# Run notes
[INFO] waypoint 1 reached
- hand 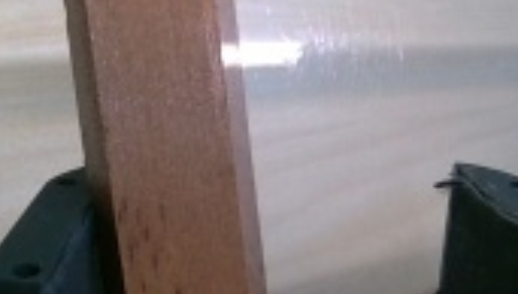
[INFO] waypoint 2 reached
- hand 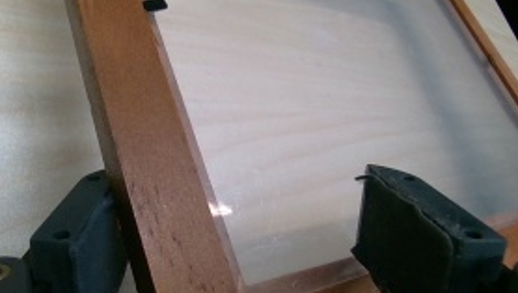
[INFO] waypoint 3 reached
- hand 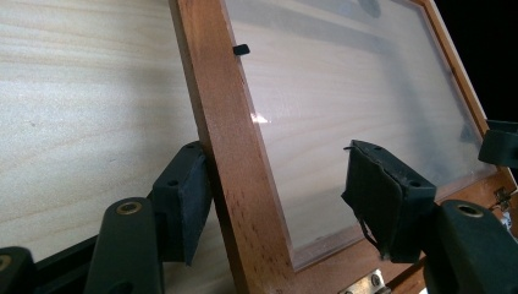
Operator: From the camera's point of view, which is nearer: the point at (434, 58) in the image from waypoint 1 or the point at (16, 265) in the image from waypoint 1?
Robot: point at (16, 265) in the image from waypoint 1
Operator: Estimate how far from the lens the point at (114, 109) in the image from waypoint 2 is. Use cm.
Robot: 7.8
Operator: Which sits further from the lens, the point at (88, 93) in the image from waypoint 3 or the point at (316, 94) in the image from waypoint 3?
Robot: point at (316, 94) in the image from waypoint 3
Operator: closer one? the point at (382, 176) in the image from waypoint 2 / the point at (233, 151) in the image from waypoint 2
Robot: point at (382, 176) in the image from waypoint 2
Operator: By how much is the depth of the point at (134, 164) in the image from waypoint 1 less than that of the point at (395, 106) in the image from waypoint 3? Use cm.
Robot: 17.9
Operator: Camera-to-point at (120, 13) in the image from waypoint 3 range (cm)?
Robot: 12.8
